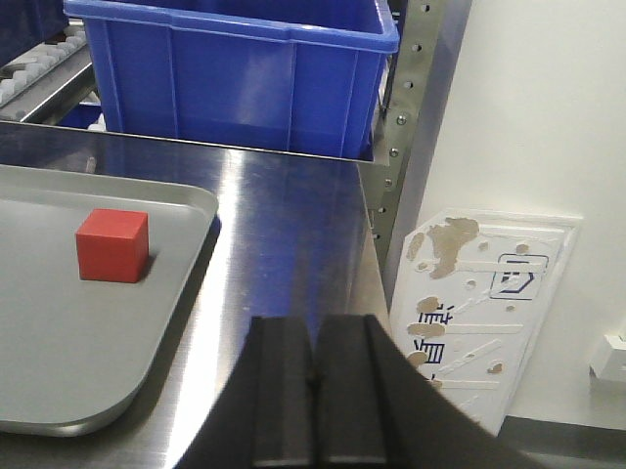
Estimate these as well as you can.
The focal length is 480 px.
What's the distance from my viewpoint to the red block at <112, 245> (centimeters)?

30.1 cm

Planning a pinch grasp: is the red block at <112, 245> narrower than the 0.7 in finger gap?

no

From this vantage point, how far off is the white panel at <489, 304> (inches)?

36.6 in

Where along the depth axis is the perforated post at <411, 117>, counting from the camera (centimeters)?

69.7 cm

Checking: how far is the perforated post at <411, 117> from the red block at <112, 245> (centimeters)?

50.3 cm

